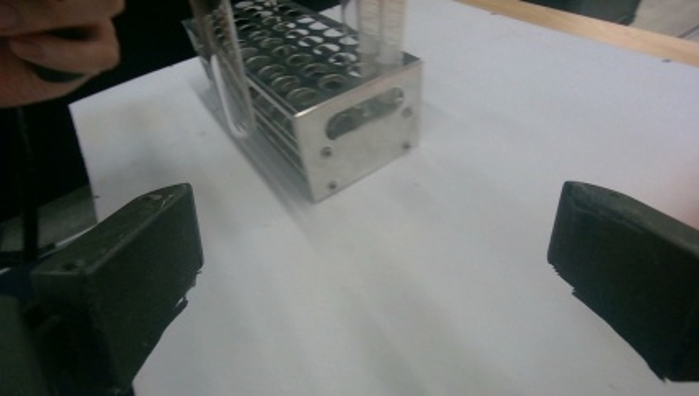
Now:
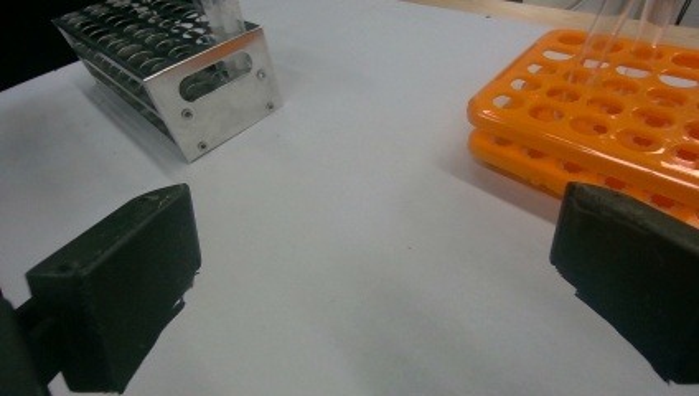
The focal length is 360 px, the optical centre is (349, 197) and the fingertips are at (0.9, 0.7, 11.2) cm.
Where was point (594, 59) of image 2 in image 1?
out of view
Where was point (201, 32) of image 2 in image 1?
[352, 59]
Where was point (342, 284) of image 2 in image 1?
out of view
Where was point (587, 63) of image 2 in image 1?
out of view
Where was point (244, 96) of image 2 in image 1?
[385, 135]
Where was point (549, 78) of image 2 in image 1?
out of view
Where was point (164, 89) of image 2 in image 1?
[311, 127]
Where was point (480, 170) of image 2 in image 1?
out of view
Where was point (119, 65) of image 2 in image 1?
[260, 88]
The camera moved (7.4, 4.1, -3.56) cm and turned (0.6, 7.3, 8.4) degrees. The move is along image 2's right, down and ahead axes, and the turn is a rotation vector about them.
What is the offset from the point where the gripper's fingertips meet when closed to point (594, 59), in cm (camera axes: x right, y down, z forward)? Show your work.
Match in image 1: out of view, so can't triangulate
Estimated depth ≈ 21.8 cm
Right of the camera ≈ 15.0 cm
Down from the camera ≈ -8.5 cm
From the fingertips = (right, down, depth) - fingertips = (15.0, -8.5, 21.8) - (0.9, 0.7, 11.2) = (14.1, -9.2, 10.6) cm
Between the fingers? no
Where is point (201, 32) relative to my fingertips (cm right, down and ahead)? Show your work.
Match in image 1: (352, 59)
Lens distortion: small
With the camera's turn undone = (352, 59) rotated by (-0.6, -7.3, -8.4) degrees = (286, 66)
Parallax in x = 286 - 201 = 85 px
Pixels from centre = 286 - 349 = -63 px
Depth = (focal length · move right - pixels from centre · move ahead) / parallax = (360 · 7.4 - (-63) · (-3.56)) / 85 = (2664 - 224.28) / 85 = 2439.72 / 85 = 28.7 cm
Right of the camera = (x - centre x) · depth / focal length = (201 - 349) · 28.7 / 360 = -11.8 cm
Down from the camera = (y - centre y) · depth / focal length = (32 - 197) · 28.7 / 360 = -13.2 cm
From the fingertips = (right, down, depth) - fingertips = (-11.8, -13.2, 28.7) - (0.9, 0.7, 11.2) = (-12.7, -13.9, 17.5) cm
Between the fingers? no
